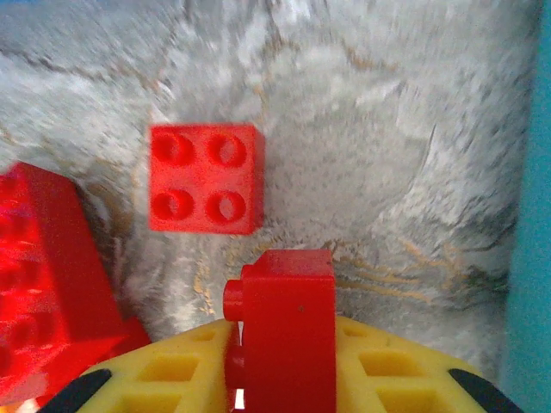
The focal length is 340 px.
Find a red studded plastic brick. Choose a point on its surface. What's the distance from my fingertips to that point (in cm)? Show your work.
Where the fingertips would meet: pixel (280, 334), depth ~ 9.3 cm
Red studded plastic brick: pixel (207, 167), depth ~ 9.6 cm
Forward = object depth - fingertip depth = 9.6 - 9.3 = 0.3 cm
Right of the fingertips ~ -2.1 cm
Down from the fingertips ~ -4.7 cm
Straight-line distance = sqrt(forward**2 + right**2 + down**2) = sqrt(0.3**2 + (-2.1)**2 + (-4.7)**2) = 5.2 cm
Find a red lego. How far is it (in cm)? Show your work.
Pixel: (281, 298)
Edges: (246, 332), (335, 331)
Span in pixels = sqrt((335 - 246)**2 + (332 - 331)**2) = 89 px
Physical span ~ 1.8 cm
Distance from the camera = focal length * physical span / span in pixels = 340 * 1.8 / 89 = 6.9 cm
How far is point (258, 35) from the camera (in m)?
0.111
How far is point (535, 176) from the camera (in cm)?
9.0
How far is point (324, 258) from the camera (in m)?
0.088
